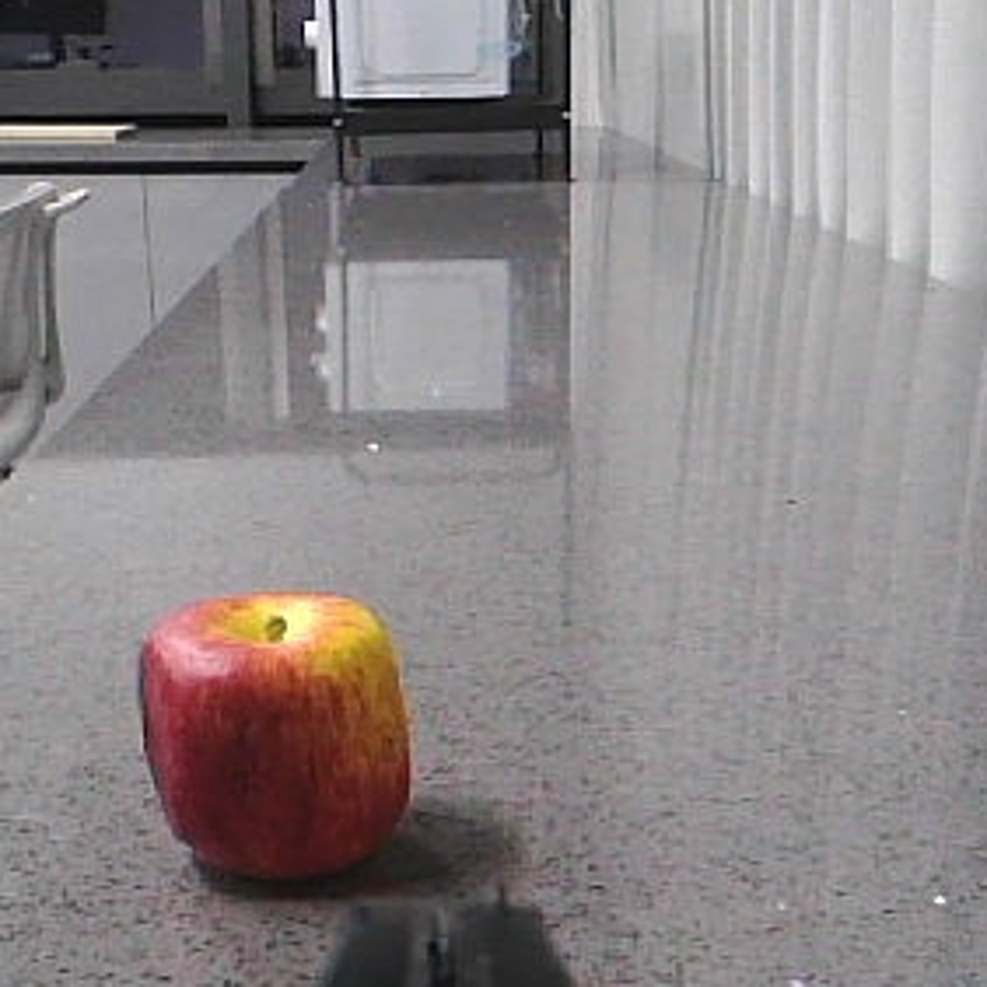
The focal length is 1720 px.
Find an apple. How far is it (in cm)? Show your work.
Pixel: (274, 705)
Opposite edges: (274, 593), (274, 876)
Size in pixels = 876 - 593 = 283 px
Physical size ≈ 7.3 cm
Distance = focal length · physical size / size in pixels = 1720 · 7.3 / 283 = 44.4 cm
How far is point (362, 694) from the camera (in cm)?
42.4
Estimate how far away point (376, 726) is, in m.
0.428
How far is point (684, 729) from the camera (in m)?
0.534
